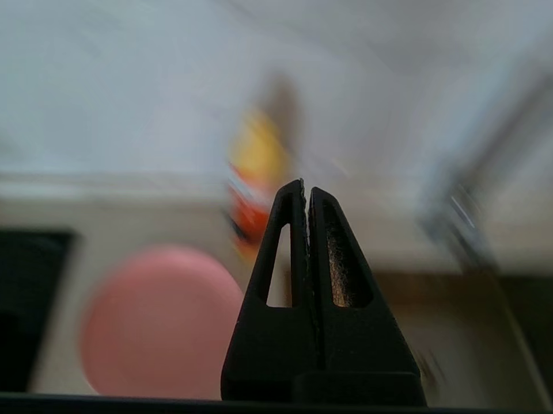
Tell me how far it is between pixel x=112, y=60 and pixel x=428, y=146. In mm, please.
It's about 421 millimeters.
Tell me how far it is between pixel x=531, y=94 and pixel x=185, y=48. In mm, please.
It's about 417 millimeters.
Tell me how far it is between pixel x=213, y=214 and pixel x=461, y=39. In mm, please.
It's about 398 millimeters.
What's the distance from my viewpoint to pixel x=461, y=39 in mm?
Maybe 414 millimeters.
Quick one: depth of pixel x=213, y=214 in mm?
The depth is 592 millimeters.
